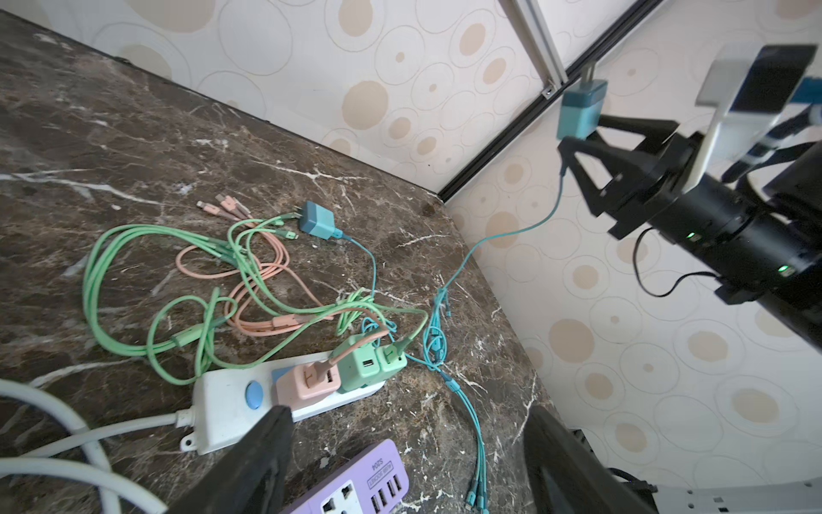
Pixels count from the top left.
[request] To the gripper's fingertips, which is closer: the white power strip seen at (227, 416) or the teal plug seen at (583, 97)?
[reply] white power strip
[request] To get the teal plug seen at (583, 97) over to the pink plug seen at (312, 381), would it have to go right or left in the image?
[reply] left
[request] Relative to the purple power strip seen at (366, 488), tell me if the teal plug seen at (583, 97) is right or left in the image.
[reply] right
[request] with the purple power strip seen at (366, 488) as reference, is the pink plug seen at (312, 381) up or down in the image
[reply] up
[request] would the gripper's fingertips end up short of the purple power strip seen at (366, 488) after going 3.5 centimeters forward?
[reply] yes
